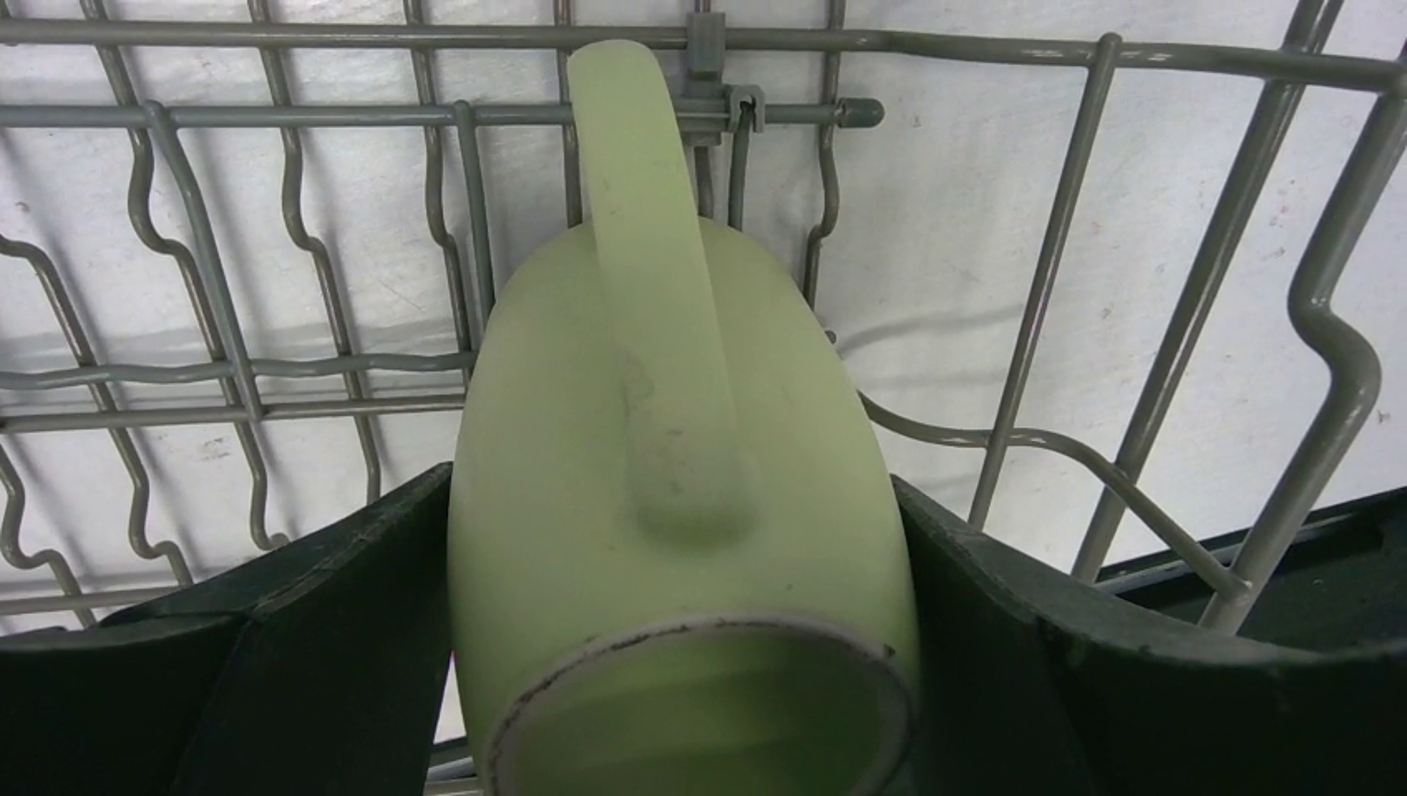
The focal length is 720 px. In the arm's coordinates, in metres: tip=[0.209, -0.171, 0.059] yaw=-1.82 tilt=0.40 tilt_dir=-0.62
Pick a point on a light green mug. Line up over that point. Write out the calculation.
Light green mug: pixel (681, 592)
Spot straight below the gripper: (675, 488)
Error right in the image: about -0.005 m
Error up in the image: about 0.029 m (as if seen from straight overhead; perspective puts the point's pixel below the landing spot)
Image right, in the arm's axes = (cos(yaw), sin(yaw)) = (cos(-1.82), sin(-1.82)) = (-0.247, -0.969)
Image up, in the arm's axes = (-sin(yaw), cos(yaw)) = (0.969, -0.247)
Move = error right * image right + error up * image up = -0.005 * (-0.247, -0.969) + 0.029 * (0.969, -0.247) = (0.029, -0.002) m
New position = tip + move = (0.209, -0.171) + (0.029, -0.002) = (0.238, -0.173) m
Length of the move = sqrt(0.029^2 + (-0.002)^2) = 0.029 m
Lined up before the move (within 0.02 m)? 0.029 >= 0.02, so no
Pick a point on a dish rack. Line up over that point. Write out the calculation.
Dish rack: pixel (725, 108)
Spot straight below the gripper: (675, 488)
Error right in the image: about 0.018 m
Error up in the image: about 0.068 m
Image right, in the arm's axes = (cos(yaw), sin(yaw)) = (cos(-1.82), sin(-1.82)) = (-0.247, -0.969)
Image up, in the arm's axes = (-sin(yaw), cos(yaw)) = (0.969, -0.247)
Move = error right * image right + error up * image up = 0.018 * (-0.247, -0.969) + 0.068 * (0.969, -0.247) = (0.061, -0.034) m
New position = tip + move = (0.209, -0.171) + (0.061, -0.034) = (0.270, -0.205) m
Length of the move = sqrt(0.061^2 + (-0.034)^2) = 0.070 m
Lined up before the move (within 0.02 m)? 0.070 >= 0.02, so no
